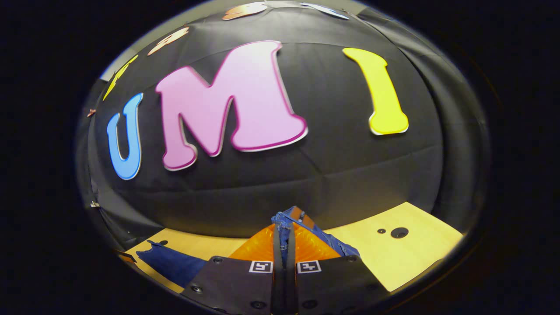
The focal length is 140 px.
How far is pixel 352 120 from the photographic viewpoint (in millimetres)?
305

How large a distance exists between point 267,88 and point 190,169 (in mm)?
317

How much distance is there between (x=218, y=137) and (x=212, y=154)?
5.2cm

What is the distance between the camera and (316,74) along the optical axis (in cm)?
26.3

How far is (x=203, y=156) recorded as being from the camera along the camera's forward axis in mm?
328

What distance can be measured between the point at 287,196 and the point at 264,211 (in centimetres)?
9.0

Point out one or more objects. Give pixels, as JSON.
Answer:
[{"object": "bare tabletop", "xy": [407, 258]}, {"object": "jeans", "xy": [175, 262]}]

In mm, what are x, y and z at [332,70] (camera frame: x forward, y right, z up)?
(259, 128, 255)

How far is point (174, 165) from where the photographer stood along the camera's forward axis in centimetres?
33.1

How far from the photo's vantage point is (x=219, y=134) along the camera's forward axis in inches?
12.09

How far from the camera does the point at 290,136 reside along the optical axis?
1.013 feet

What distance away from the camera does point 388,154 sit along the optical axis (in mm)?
346

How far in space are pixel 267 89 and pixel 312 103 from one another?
0.11 meters

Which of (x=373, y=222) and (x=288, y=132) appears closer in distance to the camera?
(x=288, y=132)

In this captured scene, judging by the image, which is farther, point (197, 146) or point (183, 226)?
point (183, 226)

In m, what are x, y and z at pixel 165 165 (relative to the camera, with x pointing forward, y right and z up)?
(0.333, -0.370, -0.017)

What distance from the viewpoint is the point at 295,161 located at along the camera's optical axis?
1.106ft
